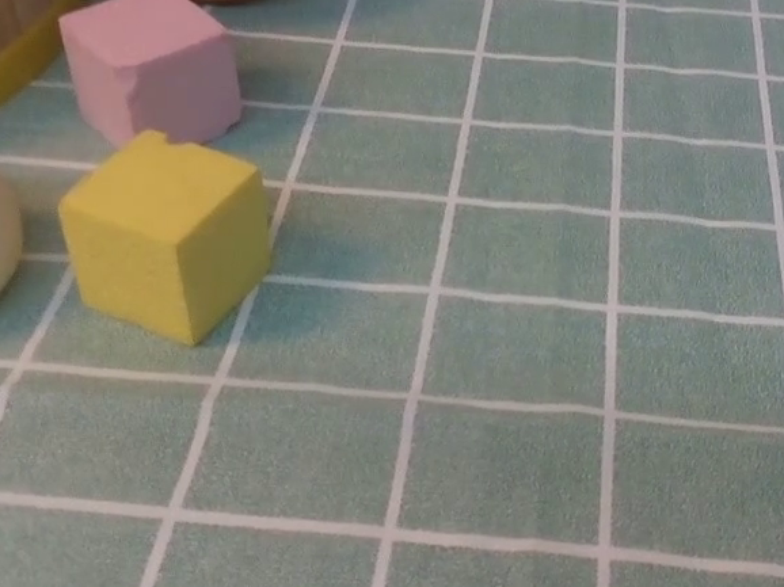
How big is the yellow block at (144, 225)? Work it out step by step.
Actual size ≈ 5.4 cm
Opposite edges: (65, 195), (266, 272)
Apparent size = √((266 − 65)² + (272 − 195)²) = 215 px
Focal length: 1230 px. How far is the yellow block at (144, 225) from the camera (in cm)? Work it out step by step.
Depth = focal length × actual size / apparent size = 1230 × 5.4 / 215 = 30.9 cm
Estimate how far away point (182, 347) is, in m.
0.310
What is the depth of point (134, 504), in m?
0.275
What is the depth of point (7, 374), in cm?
30.1
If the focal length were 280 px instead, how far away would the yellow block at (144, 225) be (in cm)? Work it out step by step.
Depth = focal length × actual size / apparent size = 280 × 5.4 / 215 = 7.0 cm
